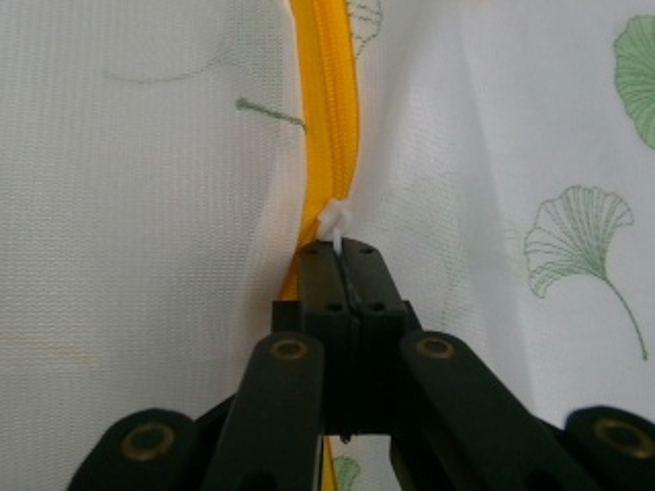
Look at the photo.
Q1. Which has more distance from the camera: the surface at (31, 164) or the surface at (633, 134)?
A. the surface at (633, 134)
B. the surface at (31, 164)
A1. A.

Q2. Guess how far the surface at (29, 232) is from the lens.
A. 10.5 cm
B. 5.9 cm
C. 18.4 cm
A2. A.

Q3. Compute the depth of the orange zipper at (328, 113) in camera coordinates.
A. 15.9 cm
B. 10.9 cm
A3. B.

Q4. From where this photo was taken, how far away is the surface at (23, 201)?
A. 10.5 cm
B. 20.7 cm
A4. A.

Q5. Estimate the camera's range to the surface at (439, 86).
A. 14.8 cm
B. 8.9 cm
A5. A.

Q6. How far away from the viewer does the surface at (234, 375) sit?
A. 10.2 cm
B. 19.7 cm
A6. A.

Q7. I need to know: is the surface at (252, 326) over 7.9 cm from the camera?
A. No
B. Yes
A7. B.

